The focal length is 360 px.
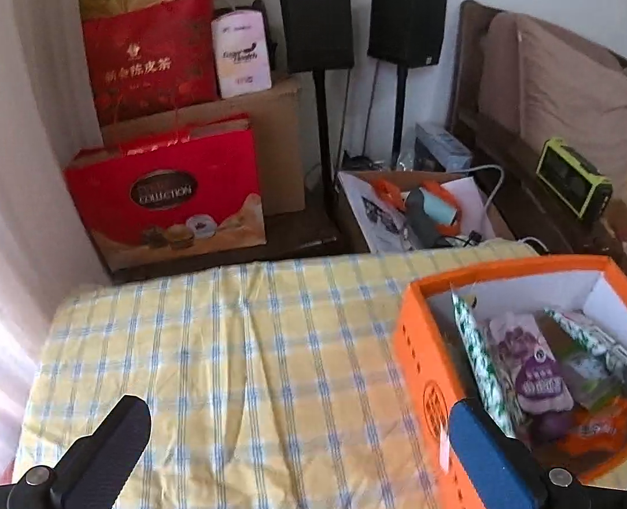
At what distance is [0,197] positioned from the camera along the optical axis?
0.273m

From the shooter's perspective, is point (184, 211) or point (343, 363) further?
point (184, 211)

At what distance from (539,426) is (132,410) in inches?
10.72

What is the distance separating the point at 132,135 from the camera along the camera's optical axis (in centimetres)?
55.0

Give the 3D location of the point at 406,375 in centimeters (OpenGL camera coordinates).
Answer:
(7.5, -9.5, -26.6)

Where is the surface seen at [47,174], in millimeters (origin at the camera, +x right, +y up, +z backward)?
(-337, 114, -357)

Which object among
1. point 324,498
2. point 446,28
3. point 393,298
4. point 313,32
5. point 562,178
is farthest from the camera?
point 446,28

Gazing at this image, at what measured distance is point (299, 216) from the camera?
747mm

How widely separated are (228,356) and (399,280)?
0.183m

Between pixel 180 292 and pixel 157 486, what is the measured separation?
7.66 inches

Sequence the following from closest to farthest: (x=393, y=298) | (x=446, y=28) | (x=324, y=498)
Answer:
(x=324, y=498) → (x=393, y=298) → (x=446, y=28)

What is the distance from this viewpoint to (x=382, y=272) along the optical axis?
363mm

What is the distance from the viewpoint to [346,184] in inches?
27.79

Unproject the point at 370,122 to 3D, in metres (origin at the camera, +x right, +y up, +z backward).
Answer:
(0.171, 0.398, -1.012)

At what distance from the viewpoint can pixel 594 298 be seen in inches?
11.76

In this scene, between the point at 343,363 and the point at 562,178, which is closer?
the point at 343,363

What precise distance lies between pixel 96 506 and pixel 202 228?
59.3 cm

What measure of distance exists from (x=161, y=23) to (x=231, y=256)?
1.477 ft

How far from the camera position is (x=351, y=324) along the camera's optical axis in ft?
1.034

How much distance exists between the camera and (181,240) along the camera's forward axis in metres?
0.624

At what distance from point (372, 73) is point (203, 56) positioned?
550 millimetres

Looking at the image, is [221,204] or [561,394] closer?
[561,394]

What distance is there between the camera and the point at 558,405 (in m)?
0.222
